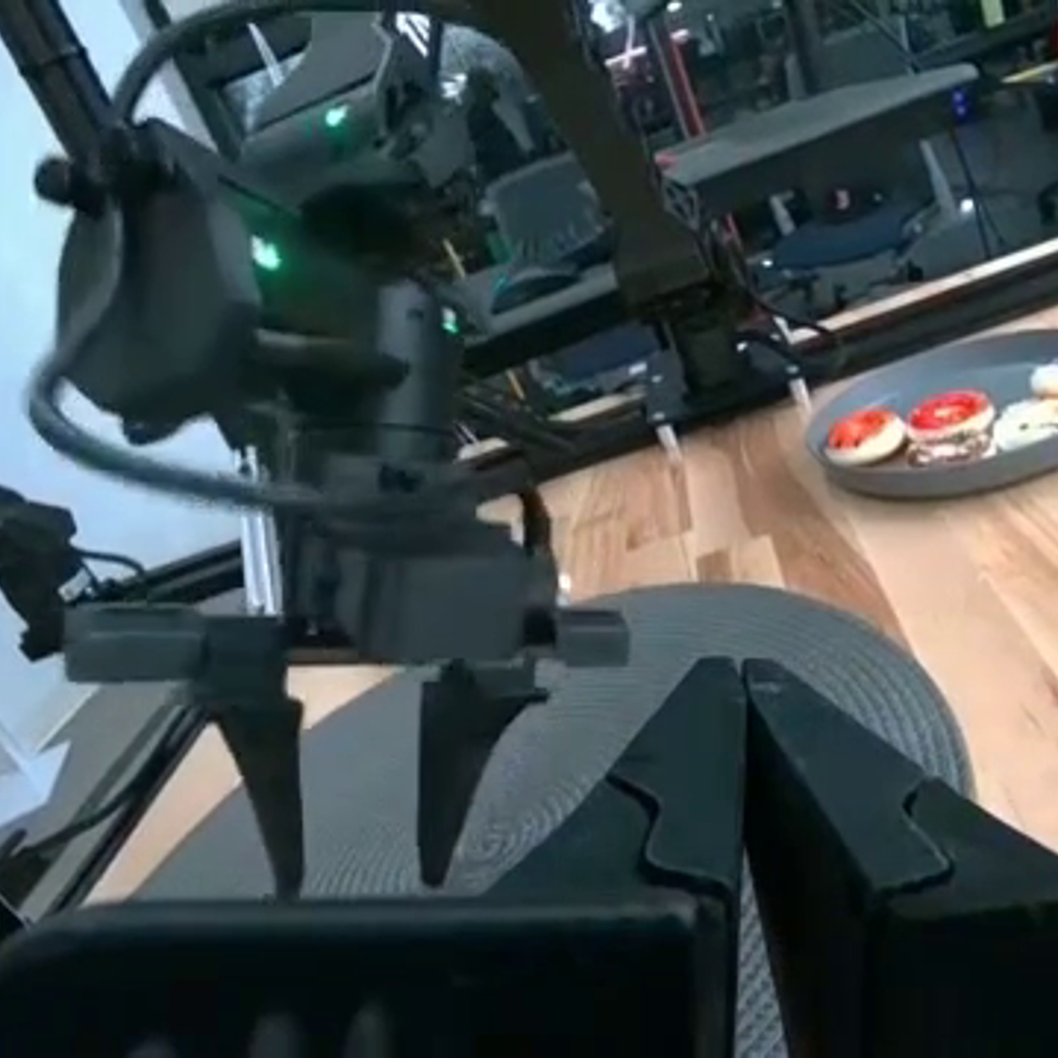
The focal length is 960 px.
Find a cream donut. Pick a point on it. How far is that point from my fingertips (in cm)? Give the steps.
Where the fingertips would meet: at (748, 698), depth: about 10.9 cm
Cream donut: at (865, 439), depth: about 56.5 cm
Ahead = object depth - fingertip depth = 56.5 - 10.9 = 45.6 cm
Right of the fingertips: about 11.4 cm
Down from the fingertips: about -7.5 cm
Total distance = sqrt(ahead^2 + right^2 + down^2) = sqrt(45.6^2 + 11.4^2 + (-7.5)^2) = 47.6 cm
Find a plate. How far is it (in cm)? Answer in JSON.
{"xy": [983, 365], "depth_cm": 63.3}
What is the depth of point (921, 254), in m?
3.236
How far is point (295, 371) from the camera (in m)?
0.272
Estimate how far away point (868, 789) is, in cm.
7.2
